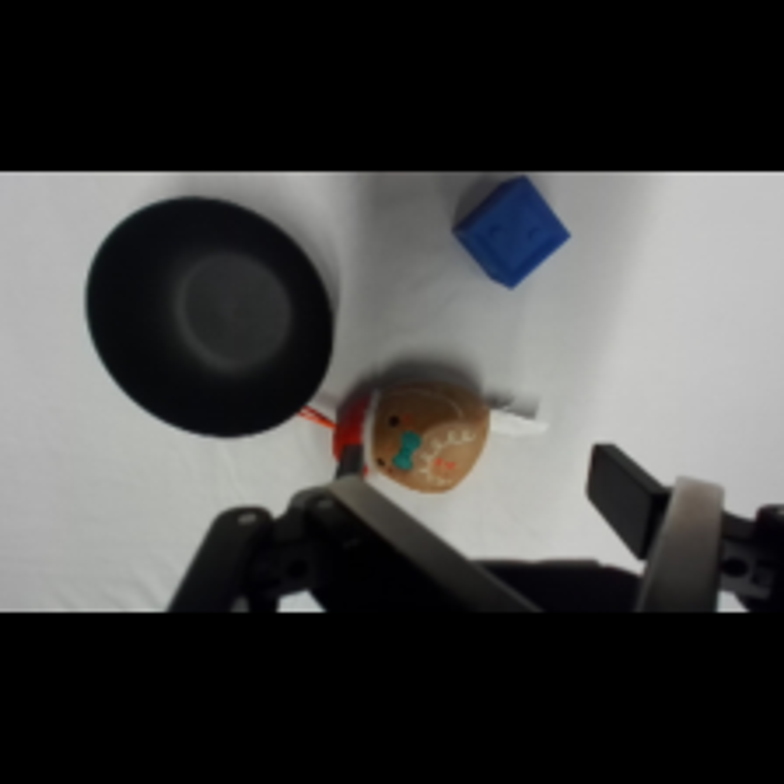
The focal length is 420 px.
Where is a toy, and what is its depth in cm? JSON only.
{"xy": [425, 439], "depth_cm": 32.9}
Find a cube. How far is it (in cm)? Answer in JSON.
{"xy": [512, 229], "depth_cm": 30.0}
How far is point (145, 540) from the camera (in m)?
0.45
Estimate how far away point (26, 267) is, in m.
0.34
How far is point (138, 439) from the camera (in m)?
0.40
